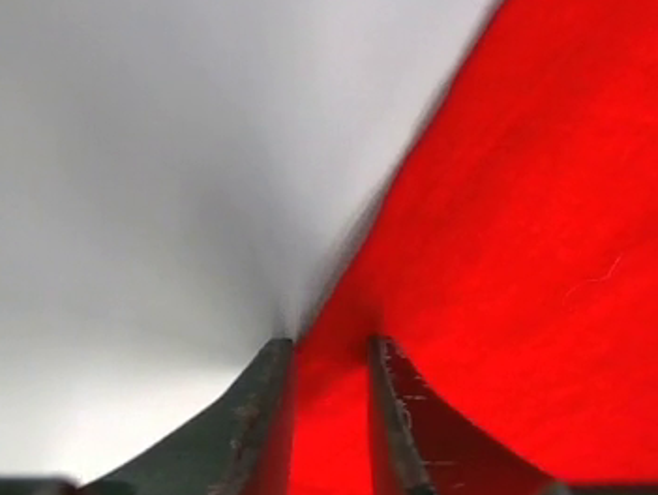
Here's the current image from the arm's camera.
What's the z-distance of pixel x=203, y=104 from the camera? Approximately 117mm.
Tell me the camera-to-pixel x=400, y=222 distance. Approximately 137mm.
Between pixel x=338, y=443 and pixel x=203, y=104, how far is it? Approximately 88mm.
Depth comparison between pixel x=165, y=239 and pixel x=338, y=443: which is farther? Pixel x=338, y=443.
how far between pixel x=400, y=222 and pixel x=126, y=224 Approximately 49mm.
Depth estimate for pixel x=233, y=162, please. Approximately 124mm.
